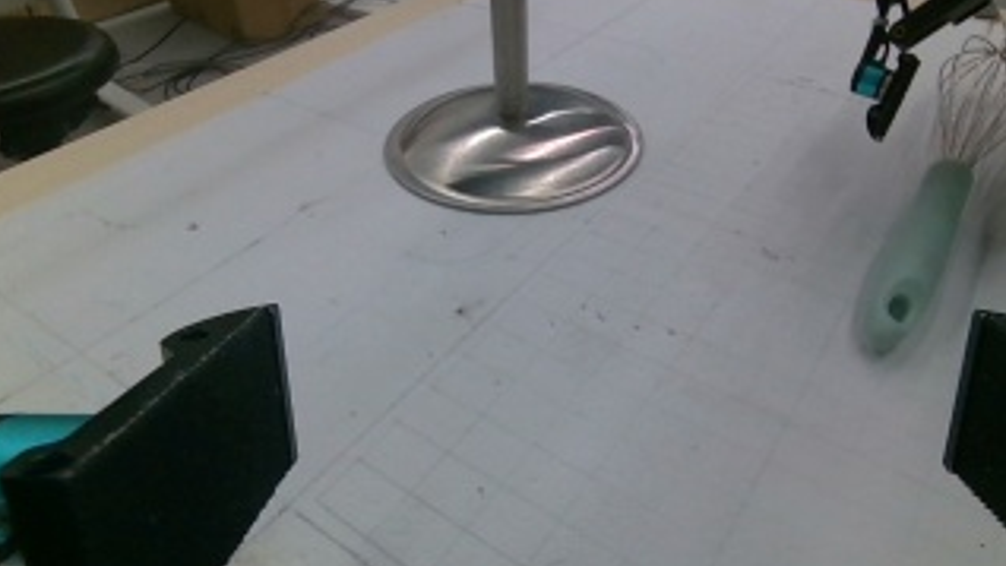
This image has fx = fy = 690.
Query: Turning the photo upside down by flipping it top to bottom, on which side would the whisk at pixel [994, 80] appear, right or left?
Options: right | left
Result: right
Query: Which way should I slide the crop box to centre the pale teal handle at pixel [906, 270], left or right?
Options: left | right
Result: right
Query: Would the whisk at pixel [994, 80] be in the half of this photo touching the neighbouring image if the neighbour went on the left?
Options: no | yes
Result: no
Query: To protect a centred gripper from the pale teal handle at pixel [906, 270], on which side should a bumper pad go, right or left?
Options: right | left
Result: right
